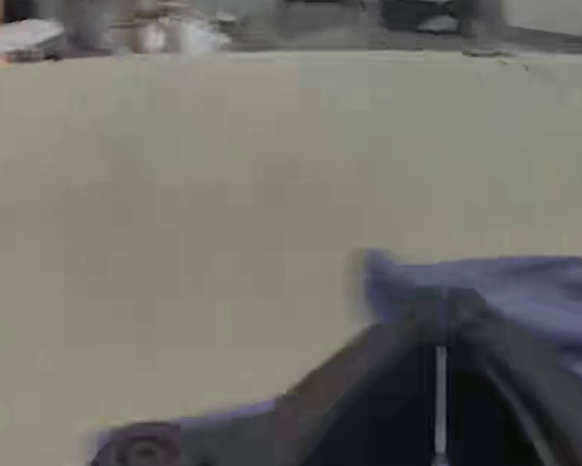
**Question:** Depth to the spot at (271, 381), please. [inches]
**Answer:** 11.9 inches or so.

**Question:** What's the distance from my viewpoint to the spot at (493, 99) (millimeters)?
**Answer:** It's about 633 millimeters away.

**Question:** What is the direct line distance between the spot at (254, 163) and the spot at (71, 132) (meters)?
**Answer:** 0.295 meters or so.

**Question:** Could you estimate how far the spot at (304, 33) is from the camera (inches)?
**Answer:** Close to 96.8 inches.

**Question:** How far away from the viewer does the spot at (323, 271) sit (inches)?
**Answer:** Somewhere near 14.9 inches.

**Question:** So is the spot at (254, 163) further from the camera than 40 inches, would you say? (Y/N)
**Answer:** N.

